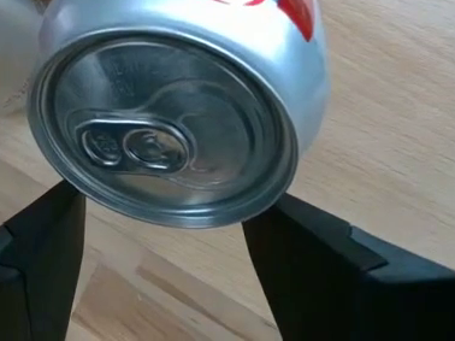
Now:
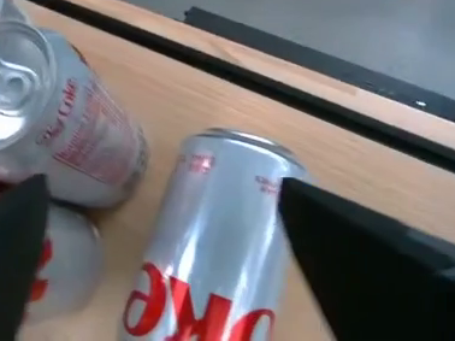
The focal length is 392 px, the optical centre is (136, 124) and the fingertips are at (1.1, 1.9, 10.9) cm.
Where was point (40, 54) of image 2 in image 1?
out of view
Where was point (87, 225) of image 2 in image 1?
[31, 0]
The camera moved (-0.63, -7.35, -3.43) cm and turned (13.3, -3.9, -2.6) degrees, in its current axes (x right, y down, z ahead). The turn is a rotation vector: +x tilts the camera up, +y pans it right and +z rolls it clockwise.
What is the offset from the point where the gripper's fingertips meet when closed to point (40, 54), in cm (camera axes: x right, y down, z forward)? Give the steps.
In image 1: out of view, so can't triangulate
Estimated depth ≈ 14.6 cm
Right of the camera = (x - centre x) × depth / focal length = (40 - 136) × 14.6 / 392 = -3.6 cm
Down from the camera = (y - centre y) × depth / focal length = (54 - 124) × 14.6 / 392 = -2.6 cm
From the fingertips = (right, down, depth) - fingertips = (-3.6, -2.6, 14.6) - (1.1, 1.9, 10.9) = (-4.7, -4.5, 3.7) cm
Between the fingers? no
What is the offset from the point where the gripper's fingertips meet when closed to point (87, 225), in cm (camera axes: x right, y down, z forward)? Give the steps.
In image 1: (31, 0)
Lens distortion: small
With the camera's turn undone = (31, 0) rotated by (-13.3, 3.9, 2.6) degrees = (67, 92)
Shift in y = 92 - 225 = -133 px
Pixels from centre = 92 - 124 = -32 px
Depth = (focal length × move down - pixels from centre × move ahead) / shift = (392 × (-7.35) - (-32) × (-3.43)) / (-133) = (-2881.2 - 109.76) / (-133) = -2990.96 / (-133) = 22.5 cm
Right of the camera = (x - centre x) × depth / focal length = (87 - 136) × 22.5 / 392 = -2.8 cm
Down from the camera = (y - centre y) × depth / focal length = (225 - 124) × 22.5 / 392 = 5.8 cm
From the fingertips = (right, down, depth) - fingertips = (-2.8, 5.8, 22.5) - (1.1, 1.9, 10.9) = (-3.9, 3.9, 11.6) cm
Between the fingers? no
